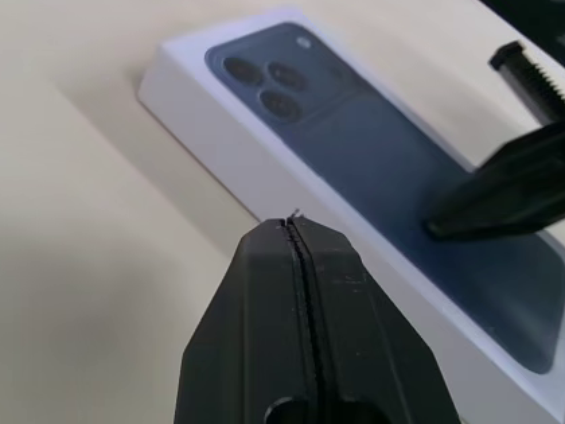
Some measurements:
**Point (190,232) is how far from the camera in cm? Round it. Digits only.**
16

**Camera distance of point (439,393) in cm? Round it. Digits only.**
6

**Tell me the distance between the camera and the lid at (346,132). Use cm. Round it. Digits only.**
19

